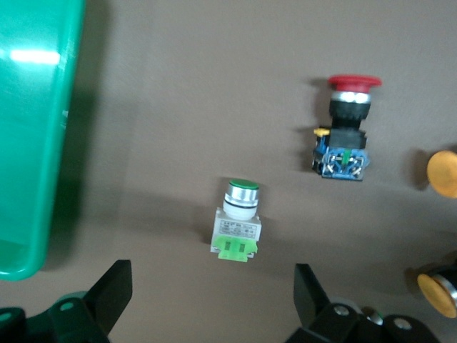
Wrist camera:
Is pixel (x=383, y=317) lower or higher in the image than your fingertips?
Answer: lower
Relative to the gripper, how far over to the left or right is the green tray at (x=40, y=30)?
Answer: left by 0.136 m
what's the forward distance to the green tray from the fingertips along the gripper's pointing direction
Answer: 0.062 m
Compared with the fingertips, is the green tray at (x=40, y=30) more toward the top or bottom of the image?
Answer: top
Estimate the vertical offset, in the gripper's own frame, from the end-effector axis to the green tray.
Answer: up by 0.168 m
